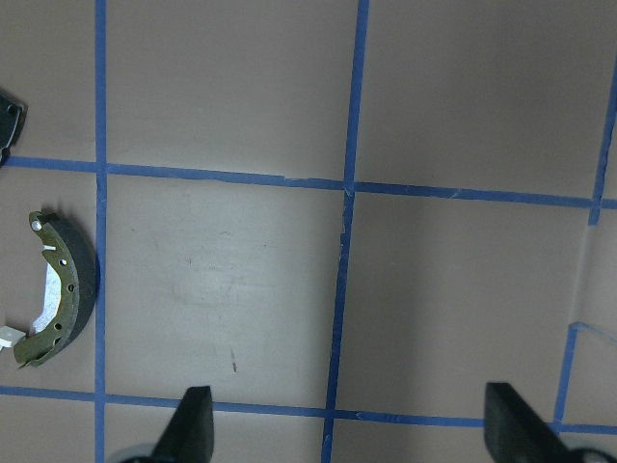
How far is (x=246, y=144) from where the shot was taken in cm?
42.8

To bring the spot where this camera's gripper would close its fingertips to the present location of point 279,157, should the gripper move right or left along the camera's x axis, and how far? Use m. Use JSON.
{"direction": "left", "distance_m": 0.043}

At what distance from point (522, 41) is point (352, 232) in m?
0.236

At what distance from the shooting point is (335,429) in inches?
18.61

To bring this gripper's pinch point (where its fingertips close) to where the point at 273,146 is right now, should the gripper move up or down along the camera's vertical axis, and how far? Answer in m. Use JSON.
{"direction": "up", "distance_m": 0.141}

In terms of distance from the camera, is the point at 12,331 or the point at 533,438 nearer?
the point at 533,438

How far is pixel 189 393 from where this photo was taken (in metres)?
0.140

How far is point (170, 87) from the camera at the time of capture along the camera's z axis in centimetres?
42.0

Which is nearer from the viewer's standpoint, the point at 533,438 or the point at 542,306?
the point at 533,438

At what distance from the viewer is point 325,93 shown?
0.420m

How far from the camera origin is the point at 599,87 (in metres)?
0.419

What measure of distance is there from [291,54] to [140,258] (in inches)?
9.67

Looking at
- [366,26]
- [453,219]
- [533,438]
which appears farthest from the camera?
[453,219]

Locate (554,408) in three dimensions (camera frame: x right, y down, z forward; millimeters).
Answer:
(256, 184, 468)

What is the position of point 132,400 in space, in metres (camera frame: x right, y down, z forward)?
(-0.187, 0.176, 0.469)

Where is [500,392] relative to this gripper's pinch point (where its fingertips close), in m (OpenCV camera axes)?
(0.045, -0.009, -0.025)

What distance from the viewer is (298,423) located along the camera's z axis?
47.2 cm

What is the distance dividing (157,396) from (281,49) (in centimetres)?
37.0

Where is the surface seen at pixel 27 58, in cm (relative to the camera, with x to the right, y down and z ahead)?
(-26.5, -16.4, 41.6)

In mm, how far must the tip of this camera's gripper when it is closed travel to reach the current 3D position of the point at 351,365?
313

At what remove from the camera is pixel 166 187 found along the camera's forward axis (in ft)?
1.425

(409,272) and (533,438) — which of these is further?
(409,272)

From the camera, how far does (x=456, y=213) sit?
1.435ft

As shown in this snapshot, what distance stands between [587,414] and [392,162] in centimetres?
33.8

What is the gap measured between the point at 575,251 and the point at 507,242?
2.69 inches

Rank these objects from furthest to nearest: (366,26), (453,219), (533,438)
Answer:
(453,219)
(366,26)
(533,438)

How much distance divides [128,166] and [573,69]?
1.411 feet
